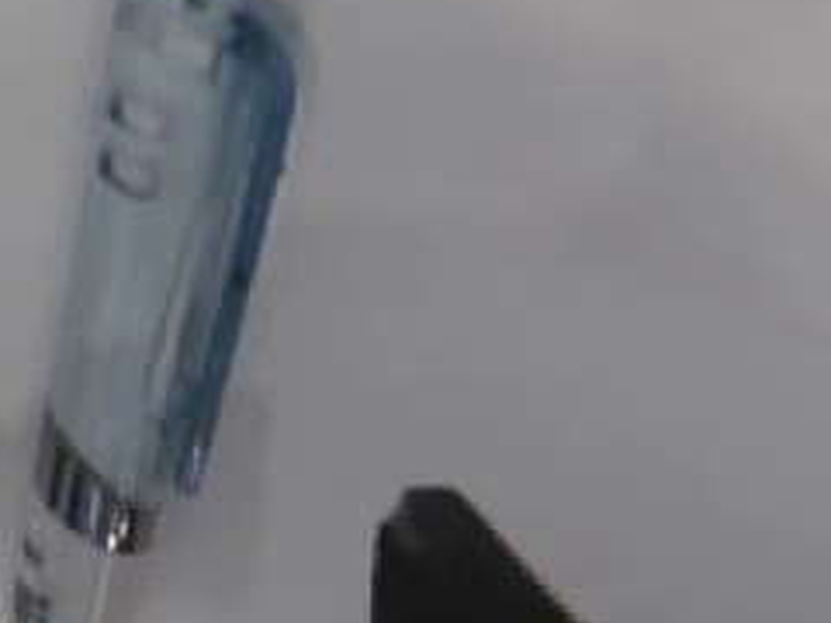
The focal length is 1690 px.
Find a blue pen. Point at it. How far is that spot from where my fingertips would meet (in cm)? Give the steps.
Where the fingertips would meet: pixel (156, 542), depth ~ 12.1 cm
Blue pen: pixel (202, 77), depth ~ 13.7 cm
Ahead = object depth - fingertip depth = 13.7 - 12.1 = 1.6 cm
Right of the fingertips ~ 0.4 cm
Down from the fingertips ~ -3.4 cm
Distance = sqrt(ahead**2 + right**2 + down**2) = sqrt(1.6**2 + 0.4**2 + (-3.4)**2) = 3.8 cm
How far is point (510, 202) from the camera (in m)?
0.148
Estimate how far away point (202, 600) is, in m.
0.163
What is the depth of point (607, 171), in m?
0.146
